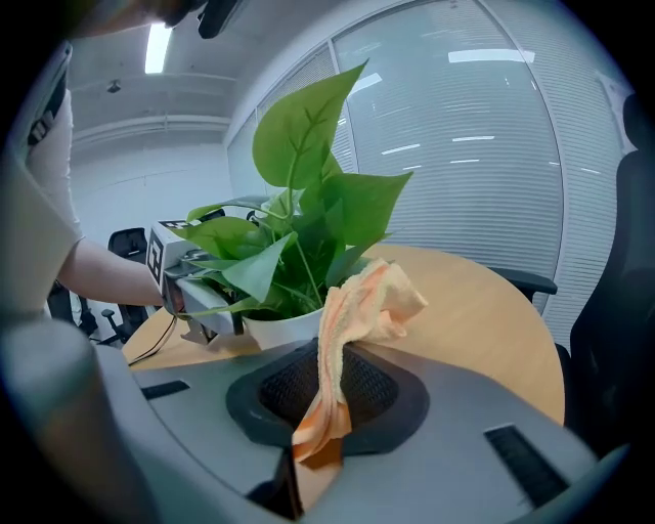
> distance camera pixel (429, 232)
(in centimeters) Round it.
72 centimeters.
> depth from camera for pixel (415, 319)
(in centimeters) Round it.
It's roughly 21 centimeters from the lens.
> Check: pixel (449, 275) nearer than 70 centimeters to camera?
yes
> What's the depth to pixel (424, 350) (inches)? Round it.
Roughly 6 inches.
